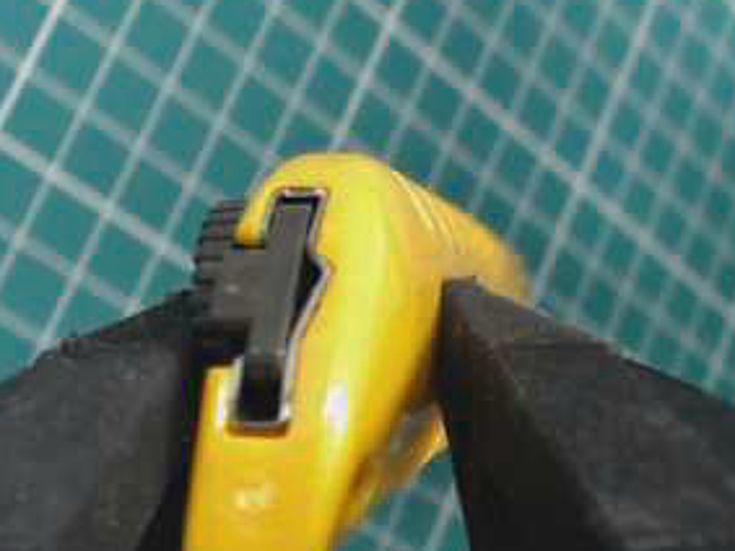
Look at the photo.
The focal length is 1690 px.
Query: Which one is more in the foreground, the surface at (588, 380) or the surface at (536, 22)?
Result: The surface at (588, 380)
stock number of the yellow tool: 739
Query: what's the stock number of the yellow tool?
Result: it's 739
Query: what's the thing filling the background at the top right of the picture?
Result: it's a green mat with a grid of pale lines on it.
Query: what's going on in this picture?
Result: a yellow tool with a black ridged slider is held between two dark gripper fingers above a green mat with a light grid.
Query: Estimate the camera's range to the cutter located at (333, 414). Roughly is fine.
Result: Roughly 130mm
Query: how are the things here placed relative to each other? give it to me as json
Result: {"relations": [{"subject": "yellow tool", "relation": "between", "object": "two dark gripper fingers"}, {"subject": "black slider", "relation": "in", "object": "slot of the yellow tool"}]}
